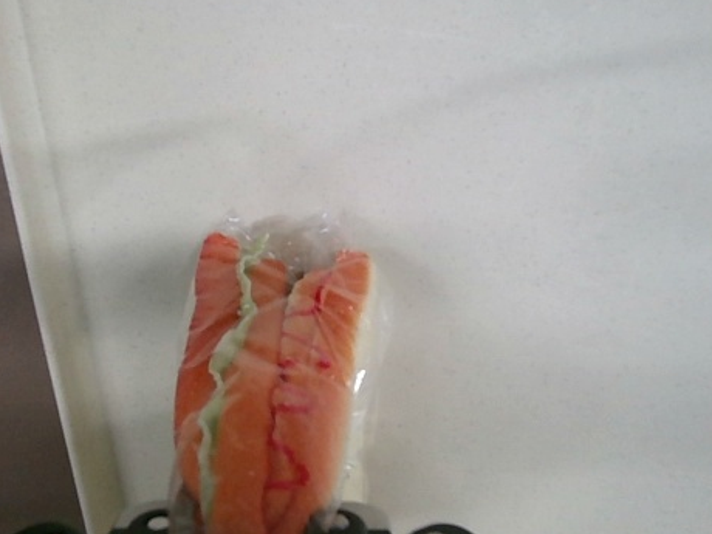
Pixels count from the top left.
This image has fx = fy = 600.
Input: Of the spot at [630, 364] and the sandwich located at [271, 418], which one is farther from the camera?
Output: the spot at [630, 364]
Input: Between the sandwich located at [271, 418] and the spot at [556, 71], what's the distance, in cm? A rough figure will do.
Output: 14 cm
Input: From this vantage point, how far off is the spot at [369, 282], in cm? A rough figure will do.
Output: 17 cm
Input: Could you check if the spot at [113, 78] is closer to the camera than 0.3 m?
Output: yep
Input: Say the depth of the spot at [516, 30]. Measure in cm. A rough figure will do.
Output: 19 cm
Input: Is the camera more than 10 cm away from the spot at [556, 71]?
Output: yep
